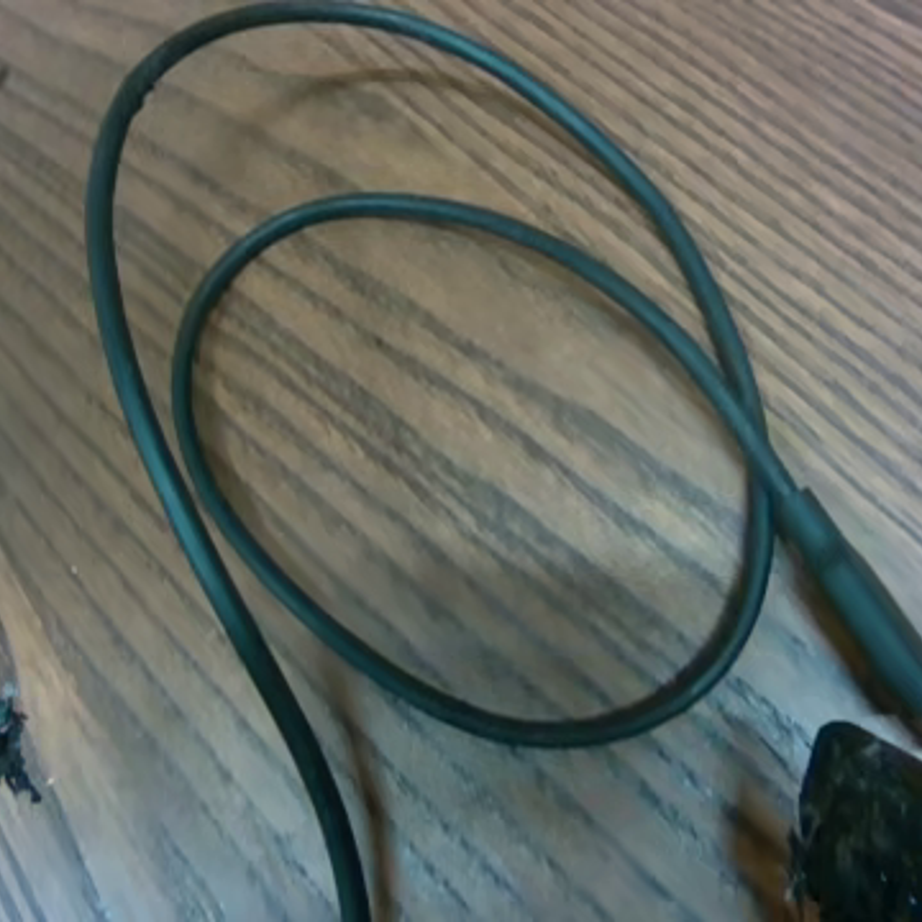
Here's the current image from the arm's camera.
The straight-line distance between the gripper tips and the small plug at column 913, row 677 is 7.6 cm.
